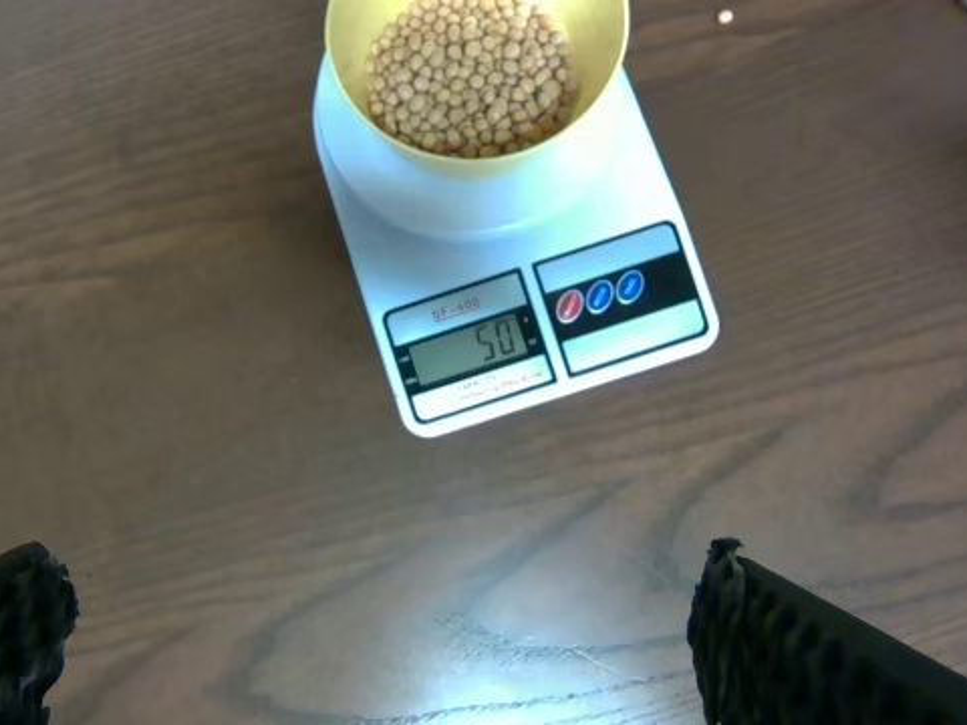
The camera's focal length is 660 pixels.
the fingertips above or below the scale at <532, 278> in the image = below
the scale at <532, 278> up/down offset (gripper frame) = 26 millimeters down
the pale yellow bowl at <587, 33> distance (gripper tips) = 267 millimeters
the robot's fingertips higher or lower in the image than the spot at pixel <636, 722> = higher
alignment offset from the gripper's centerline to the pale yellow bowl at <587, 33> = 85 millimeters right; 77 millimeters up
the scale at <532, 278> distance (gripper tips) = 230 millimeters
